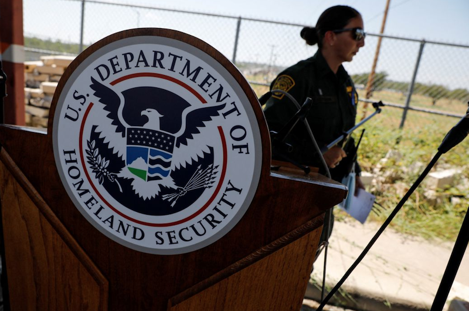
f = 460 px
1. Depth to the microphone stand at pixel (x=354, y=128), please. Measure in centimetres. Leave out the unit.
187.5
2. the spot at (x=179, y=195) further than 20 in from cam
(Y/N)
Y
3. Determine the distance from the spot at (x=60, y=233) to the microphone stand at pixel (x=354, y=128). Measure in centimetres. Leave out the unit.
118.1
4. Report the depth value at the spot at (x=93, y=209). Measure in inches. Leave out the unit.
48.6
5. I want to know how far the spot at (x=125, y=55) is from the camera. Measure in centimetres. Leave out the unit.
116.1
